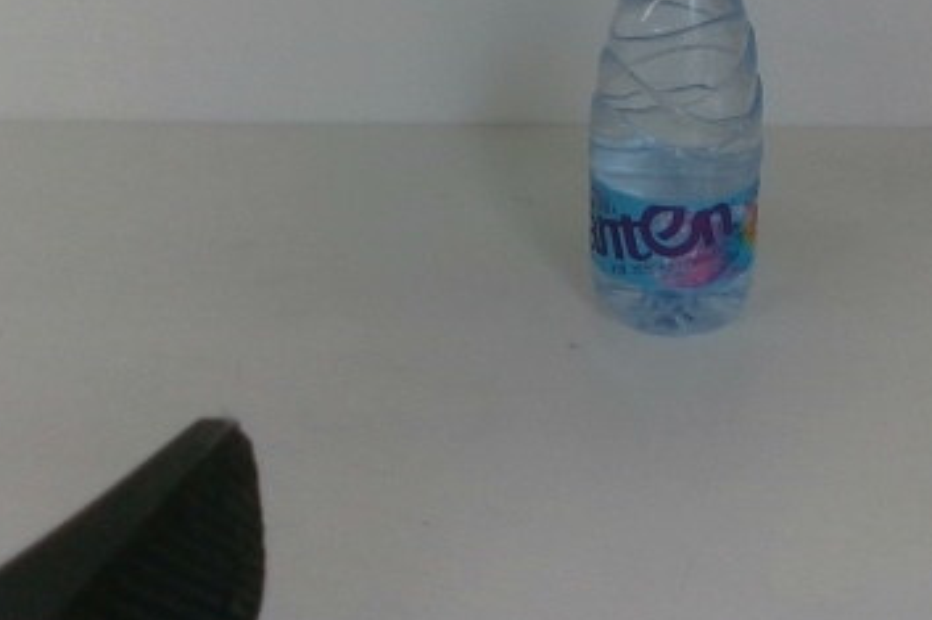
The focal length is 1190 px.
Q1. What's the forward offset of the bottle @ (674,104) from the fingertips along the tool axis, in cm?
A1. 30.7 cm.

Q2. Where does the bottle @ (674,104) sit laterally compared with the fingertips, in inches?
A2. Right: 1.4 in.

